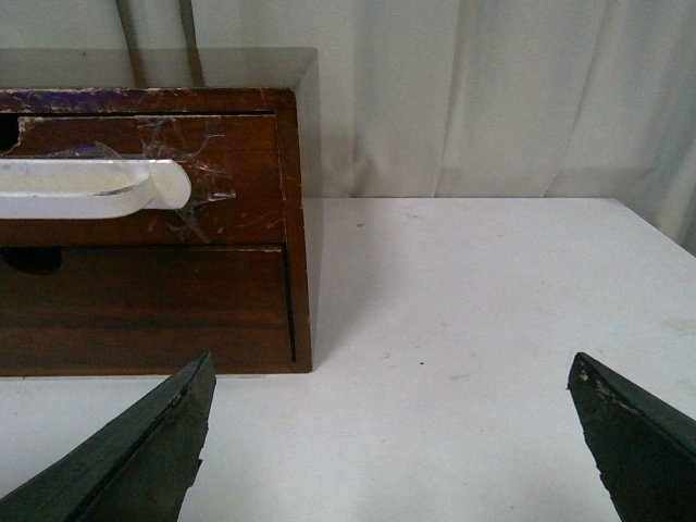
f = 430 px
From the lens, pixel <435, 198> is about 65.7 cm away.
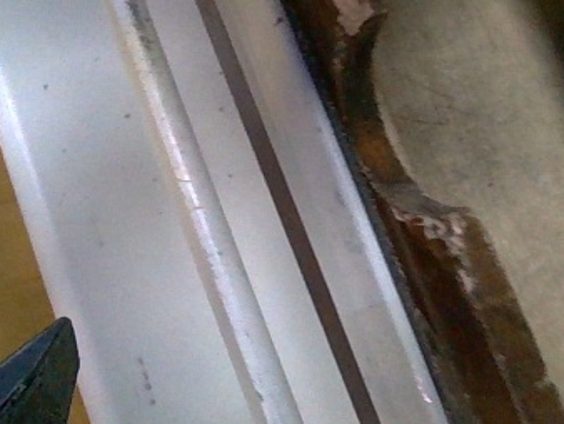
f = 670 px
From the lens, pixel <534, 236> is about 21.4 cm away.
